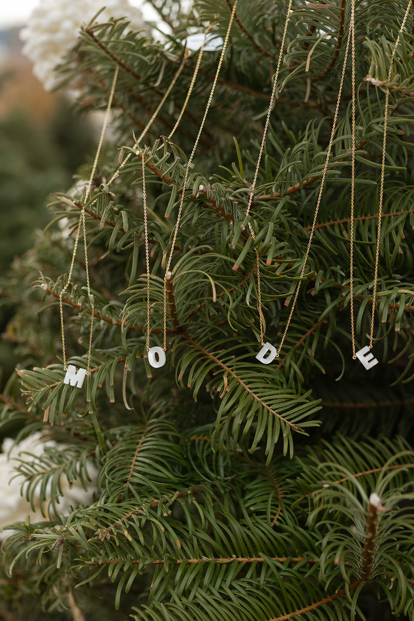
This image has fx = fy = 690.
**Question:** Give the depth of the tree branch at x=241, y=382 relative to the camera.
A) 328mm
B) 1184mm
C) 172mm
D) 623mm
**Answer:** A)

**Question:** how far away is the tree branch at x=241, y=382 from the evergreen branch at x=214, y=560
A) 45mm
B) 88mm
**Answer:** B)

